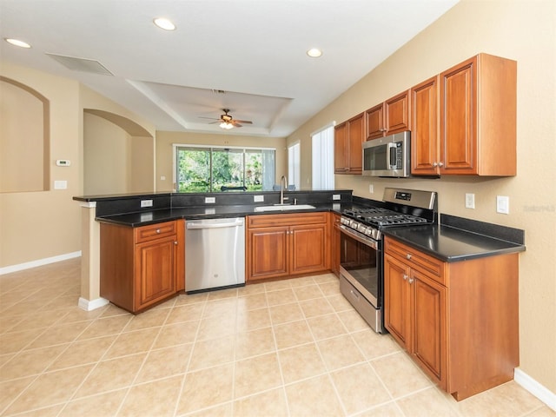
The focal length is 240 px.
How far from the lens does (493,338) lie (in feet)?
4.61

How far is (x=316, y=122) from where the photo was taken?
4.99 meters

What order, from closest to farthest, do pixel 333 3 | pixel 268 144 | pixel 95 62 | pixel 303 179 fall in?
pixel 333 3 → pixel 95 62 → pixel 303 179 → pixel 268 144

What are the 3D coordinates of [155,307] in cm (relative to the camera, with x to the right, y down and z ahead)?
(-122, 100, 239)

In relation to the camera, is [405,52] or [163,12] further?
[405,52]

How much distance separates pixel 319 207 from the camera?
3.30m

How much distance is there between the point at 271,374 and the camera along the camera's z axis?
1562 mm

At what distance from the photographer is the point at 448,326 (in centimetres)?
130

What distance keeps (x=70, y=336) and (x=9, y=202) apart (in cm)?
263

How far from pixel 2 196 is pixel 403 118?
4972 mm

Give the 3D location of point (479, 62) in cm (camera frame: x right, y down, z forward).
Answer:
(118, -86, 140)

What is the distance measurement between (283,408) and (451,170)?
1.82m

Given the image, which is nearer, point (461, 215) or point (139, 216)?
point (461, 215)

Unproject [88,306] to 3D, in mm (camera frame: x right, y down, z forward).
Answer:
(-1861, 958, 2334)

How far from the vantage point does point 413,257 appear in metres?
1.55

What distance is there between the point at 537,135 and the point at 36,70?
5400mm

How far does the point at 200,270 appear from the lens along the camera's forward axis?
263cm

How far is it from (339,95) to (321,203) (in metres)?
1.79

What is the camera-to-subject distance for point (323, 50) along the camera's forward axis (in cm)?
253

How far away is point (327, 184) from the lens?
15.0ft

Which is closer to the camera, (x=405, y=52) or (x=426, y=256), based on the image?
(x=426, y=256)

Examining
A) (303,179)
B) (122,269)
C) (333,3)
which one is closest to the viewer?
(333,3)

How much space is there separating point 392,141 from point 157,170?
6682 millimetres
